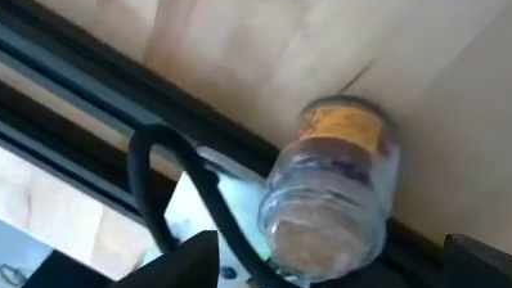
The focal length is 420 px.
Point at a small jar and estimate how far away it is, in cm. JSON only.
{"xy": [326, 203], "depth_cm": 12.8}
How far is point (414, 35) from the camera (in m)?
0.136
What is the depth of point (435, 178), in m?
0.171
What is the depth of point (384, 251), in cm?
18.5
